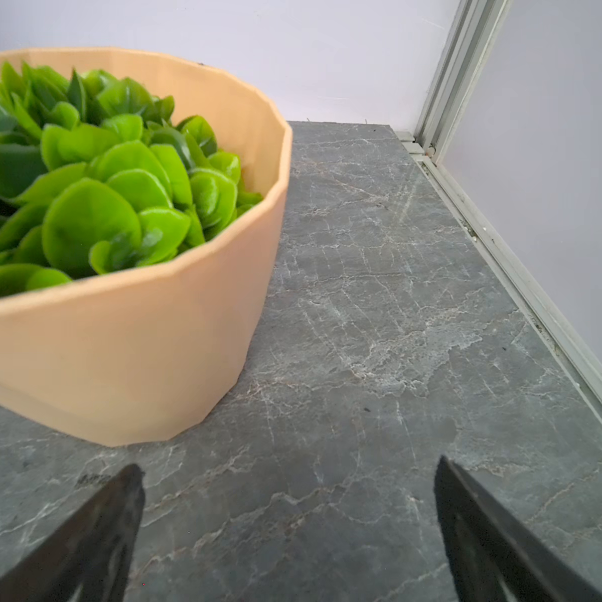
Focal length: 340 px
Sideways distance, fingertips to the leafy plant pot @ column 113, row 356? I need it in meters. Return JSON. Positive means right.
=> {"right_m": -0.045}
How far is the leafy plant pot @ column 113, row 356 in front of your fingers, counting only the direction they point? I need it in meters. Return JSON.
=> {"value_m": 0.007}
